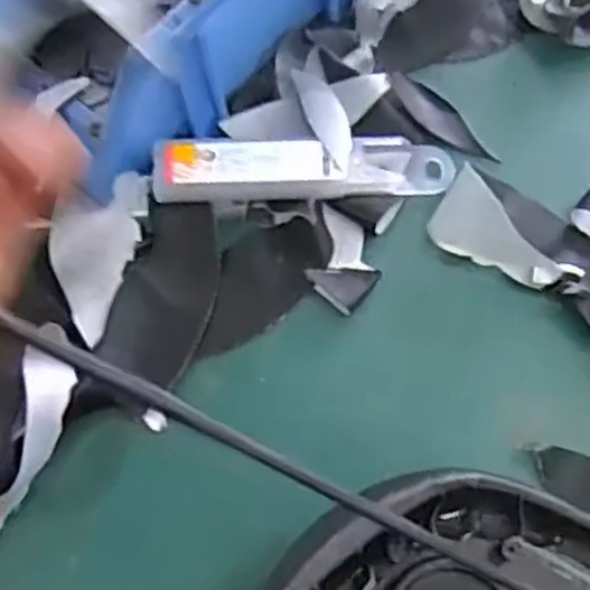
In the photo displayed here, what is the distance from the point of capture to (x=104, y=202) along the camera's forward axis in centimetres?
34.7

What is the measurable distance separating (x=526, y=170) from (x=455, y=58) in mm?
66

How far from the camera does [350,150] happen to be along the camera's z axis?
355mm

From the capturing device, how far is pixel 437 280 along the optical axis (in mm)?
348

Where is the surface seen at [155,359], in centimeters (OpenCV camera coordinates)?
(-5.6, 2.6, 33.8)

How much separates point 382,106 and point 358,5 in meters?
0.058

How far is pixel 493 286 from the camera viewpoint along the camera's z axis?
0.345m

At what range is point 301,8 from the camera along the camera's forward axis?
37.8cm

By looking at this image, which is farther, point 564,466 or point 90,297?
point 90,297

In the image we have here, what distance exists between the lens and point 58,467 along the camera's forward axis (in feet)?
1.074

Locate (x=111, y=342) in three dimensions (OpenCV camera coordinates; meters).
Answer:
(-0.073, 0.019, 0.338)

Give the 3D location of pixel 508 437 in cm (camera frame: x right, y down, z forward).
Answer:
(8.2, 5.4, 31.9)

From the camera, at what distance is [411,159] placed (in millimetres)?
364

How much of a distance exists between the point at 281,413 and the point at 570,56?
21.4 cm

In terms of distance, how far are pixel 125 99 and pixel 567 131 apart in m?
0.192

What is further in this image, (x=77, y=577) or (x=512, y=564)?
(x=77, y=577)

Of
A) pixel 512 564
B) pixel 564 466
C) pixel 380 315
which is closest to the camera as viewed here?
pixel 512 564

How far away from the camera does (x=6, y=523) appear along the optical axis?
12.66 inches

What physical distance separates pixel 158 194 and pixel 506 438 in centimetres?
17.2

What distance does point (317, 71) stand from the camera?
1.222ft

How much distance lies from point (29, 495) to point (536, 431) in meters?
0.195

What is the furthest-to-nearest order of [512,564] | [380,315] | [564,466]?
[380,315]
[564,466]
[512,564]
